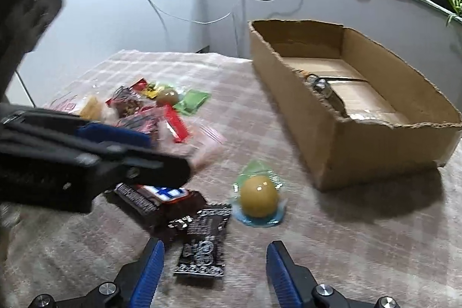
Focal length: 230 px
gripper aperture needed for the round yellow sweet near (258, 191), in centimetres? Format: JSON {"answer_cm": 2.4}
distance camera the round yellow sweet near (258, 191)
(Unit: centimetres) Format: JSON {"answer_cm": 14.1}
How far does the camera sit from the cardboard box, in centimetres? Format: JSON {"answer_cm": 10.0}
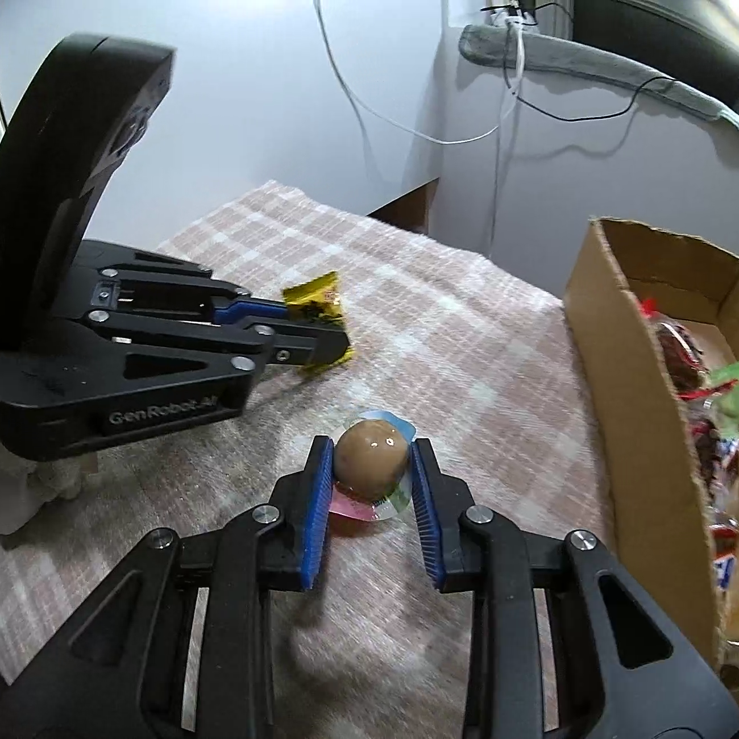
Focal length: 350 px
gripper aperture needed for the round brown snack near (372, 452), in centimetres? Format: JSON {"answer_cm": 2.5}
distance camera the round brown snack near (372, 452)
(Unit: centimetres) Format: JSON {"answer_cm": 11.2}
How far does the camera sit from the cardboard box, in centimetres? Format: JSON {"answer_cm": 16.4}
